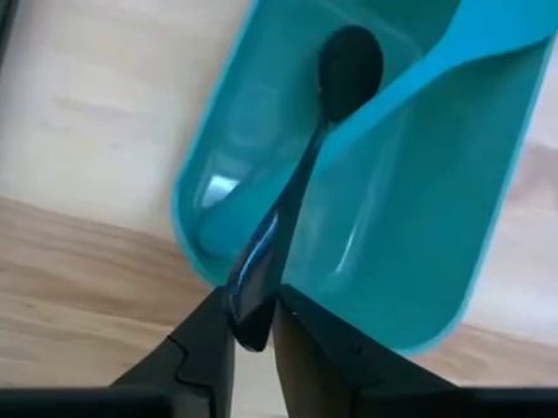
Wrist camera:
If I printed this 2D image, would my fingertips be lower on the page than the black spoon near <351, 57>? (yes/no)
yes
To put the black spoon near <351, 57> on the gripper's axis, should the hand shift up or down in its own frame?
up
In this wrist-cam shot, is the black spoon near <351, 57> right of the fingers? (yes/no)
yes
